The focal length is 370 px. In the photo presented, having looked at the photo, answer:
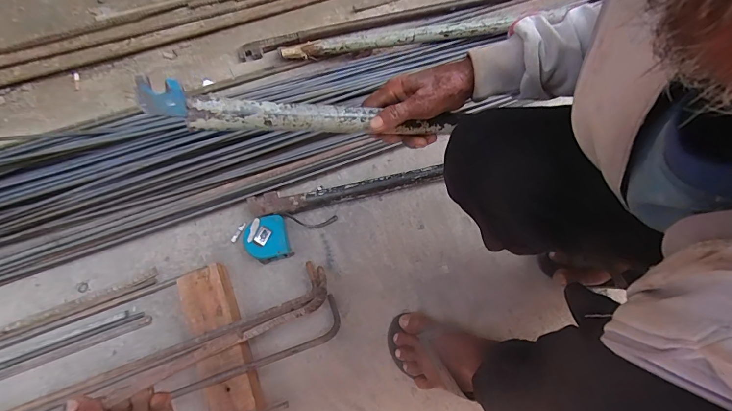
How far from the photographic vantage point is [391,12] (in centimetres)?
84.6

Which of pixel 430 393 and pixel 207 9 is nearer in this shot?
pixel 430 393

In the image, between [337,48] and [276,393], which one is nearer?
[276,393]

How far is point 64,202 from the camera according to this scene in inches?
26.19

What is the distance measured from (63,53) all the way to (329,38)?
0.58 meters

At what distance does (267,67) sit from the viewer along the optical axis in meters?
0.80

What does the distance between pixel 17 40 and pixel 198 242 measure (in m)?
0.63

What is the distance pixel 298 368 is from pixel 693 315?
0.59m

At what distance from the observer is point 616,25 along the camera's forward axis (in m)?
0.22

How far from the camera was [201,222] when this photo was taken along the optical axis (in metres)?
0.70

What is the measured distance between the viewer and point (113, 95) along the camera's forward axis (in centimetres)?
80.0

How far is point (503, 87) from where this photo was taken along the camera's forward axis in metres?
0.43

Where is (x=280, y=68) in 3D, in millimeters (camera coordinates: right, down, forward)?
(-187, -299, 800)

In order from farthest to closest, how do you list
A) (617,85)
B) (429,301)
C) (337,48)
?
(337,48) > (429,301) > (617,85)

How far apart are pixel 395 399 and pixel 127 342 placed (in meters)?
0.47

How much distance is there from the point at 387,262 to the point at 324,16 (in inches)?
22.80

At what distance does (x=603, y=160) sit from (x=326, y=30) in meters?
0.72

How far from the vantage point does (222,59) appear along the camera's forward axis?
0.81 metres

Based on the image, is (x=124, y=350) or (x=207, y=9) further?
(x=207, y=9)

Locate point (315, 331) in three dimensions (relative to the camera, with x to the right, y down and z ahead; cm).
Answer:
(-9.0, 22.4, 65.3)

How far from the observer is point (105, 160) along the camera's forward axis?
677 mm

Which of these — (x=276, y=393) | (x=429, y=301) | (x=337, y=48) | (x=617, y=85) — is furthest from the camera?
(x=337, y=48)

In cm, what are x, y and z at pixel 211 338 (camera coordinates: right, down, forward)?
(-23.8, 20.6, 56.9)
